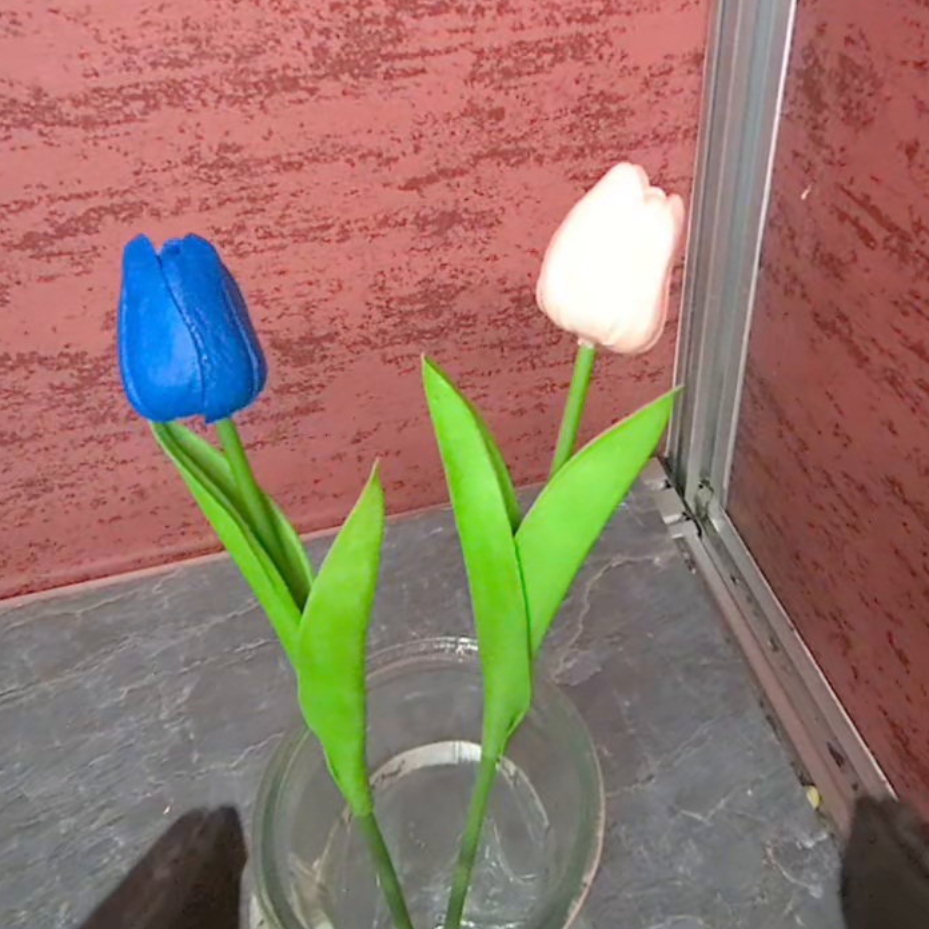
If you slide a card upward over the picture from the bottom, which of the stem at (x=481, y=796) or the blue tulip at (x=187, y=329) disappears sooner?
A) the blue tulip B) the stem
B
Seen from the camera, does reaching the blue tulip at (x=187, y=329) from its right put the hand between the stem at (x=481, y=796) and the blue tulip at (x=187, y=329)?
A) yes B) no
A
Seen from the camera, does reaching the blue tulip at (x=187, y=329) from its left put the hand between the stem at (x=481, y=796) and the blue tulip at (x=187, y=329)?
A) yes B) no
B
